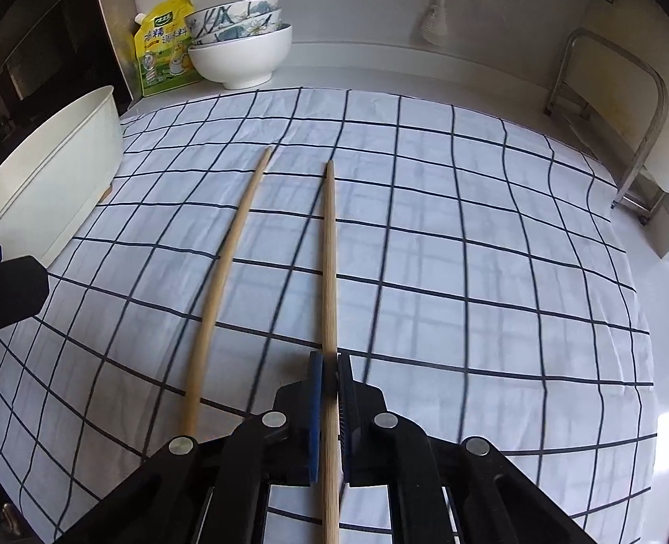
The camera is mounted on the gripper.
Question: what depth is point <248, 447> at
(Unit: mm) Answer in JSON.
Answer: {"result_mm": 61}

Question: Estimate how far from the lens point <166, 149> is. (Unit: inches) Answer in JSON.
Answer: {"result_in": 9.2}

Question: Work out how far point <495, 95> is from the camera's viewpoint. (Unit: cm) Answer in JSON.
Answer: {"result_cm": 32.2}

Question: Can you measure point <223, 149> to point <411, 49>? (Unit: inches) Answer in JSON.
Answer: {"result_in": 11.9}

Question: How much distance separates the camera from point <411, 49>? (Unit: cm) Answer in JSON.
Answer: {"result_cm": 31.4}

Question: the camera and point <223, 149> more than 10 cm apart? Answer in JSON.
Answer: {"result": true}

